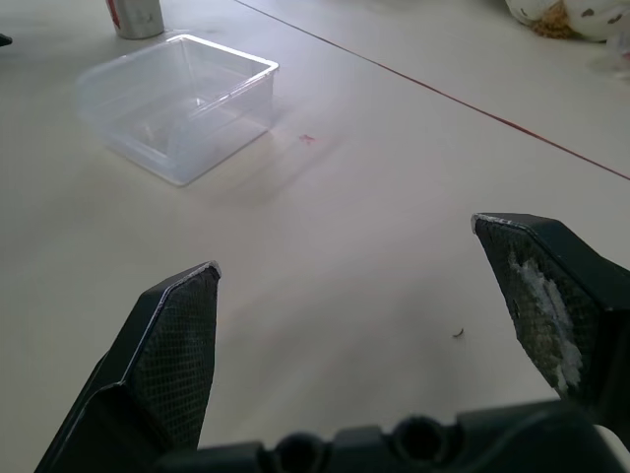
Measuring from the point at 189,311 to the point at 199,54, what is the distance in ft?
0.87

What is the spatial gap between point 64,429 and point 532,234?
8.6 centimetres

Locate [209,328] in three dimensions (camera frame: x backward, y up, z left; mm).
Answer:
(-91, -22, 24)

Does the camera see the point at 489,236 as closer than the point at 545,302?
No

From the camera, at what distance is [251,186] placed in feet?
0.74

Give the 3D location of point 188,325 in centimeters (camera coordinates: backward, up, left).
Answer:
(-8.0, -1.9, 2.5)

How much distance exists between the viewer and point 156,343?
67 millimetres

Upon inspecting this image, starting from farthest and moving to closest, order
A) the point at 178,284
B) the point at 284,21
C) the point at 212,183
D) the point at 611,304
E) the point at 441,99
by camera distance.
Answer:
the point at 284,21 > the point at 441,99 > the point at 212,183 > the point at 178,284 > the point at 611,304

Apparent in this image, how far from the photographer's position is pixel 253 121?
0.849 feet

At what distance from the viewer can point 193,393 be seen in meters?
0.08

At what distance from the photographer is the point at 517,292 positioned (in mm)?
80

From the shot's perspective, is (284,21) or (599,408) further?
(284,21)

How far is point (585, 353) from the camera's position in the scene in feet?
0.20

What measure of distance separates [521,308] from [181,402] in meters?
0.07

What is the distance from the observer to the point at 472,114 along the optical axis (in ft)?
0.93

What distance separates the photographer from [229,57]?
0.28 m

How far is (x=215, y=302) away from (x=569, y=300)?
7.6cm

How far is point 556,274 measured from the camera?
67 mm

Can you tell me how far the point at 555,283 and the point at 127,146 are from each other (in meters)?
0.23

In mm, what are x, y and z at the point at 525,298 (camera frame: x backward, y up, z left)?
(-77, -12, -43)

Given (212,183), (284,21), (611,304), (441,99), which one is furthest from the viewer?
(284,21)

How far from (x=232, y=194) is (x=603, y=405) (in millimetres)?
189

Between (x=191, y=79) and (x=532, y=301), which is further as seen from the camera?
(x=191, y=79)
